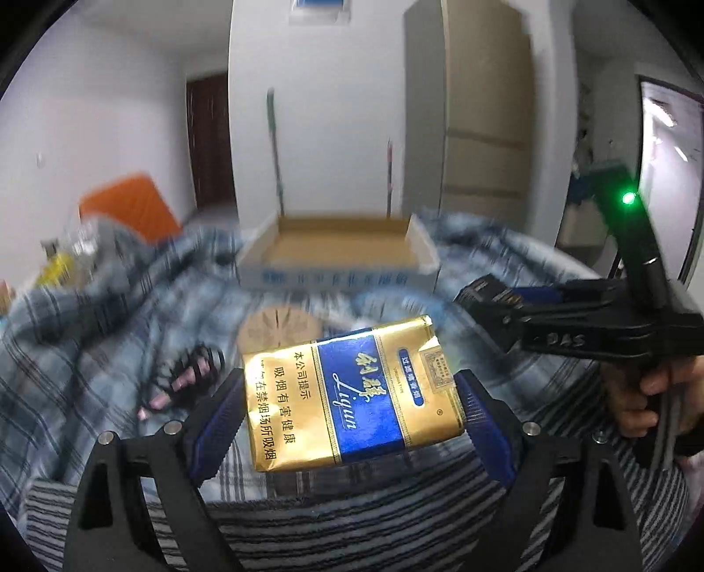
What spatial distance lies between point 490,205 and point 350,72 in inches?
39.86

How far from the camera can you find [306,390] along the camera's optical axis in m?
0.104

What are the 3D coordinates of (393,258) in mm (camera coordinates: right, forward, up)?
(62, 399, 57)

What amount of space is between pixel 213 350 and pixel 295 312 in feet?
0.293

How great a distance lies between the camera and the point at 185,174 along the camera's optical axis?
309.7 centimetres

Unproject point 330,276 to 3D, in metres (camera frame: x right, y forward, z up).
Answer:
(-0.025, 0.311, 0.023)

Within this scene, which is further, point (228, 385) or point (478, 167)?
point (478, 167)

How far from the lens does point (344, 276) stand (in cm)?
31.0

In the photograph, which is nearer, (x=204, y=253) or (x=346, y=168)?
(x=204, y=253)

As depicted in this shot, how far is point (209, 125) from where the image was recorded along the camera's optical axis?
9.702 feet

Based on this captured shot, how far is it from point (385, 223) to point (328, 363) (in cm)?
38.6

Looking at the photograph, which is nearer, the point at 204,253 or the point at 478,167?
the point at 204,253

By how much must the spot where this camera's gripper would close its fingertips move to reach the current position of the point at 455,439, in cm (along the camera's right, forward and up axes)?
(7.3, 3.1, -6.6)

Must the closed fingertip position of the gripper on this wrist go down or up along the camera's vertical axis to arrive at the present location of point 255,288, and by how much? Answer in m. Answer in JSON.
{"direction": "up", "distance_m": 0.045}

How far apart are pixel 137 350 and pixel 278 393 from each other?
0.200m

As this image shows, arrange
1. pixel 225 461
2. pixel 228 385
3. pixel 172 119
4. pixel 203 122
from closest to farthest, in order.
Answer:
pixel 228 385 < pixel 225 461 < pixel 172 119 < pixel 203 122

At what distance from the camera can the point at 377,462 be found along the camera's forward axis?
15.0 centimetres

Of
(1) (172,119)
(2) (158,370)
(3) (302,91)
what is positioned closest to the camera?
(2) (158,370)

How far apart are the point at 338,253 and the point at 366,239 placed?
0.073m

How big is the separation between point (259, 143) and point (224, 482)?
1.479 m

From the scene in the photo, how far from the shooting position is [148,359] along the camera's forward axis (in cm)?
20.2

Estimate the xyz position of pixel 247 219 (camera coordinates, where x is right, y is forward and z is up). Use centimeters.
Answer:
(-59.8, 141.1, 43.6)

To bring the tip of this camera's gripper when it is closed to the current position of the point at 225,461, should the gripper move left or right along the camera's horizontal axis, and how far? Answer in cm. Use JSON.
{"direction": "left", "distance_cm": 8.6}

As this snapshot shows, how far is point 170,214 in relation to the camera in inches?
32.12

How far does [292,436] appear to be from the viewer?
0.305 feet

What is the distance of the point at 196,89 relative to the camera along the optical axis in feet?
8.453

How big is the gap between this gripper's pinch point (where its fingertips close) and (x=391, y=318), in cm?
13.4
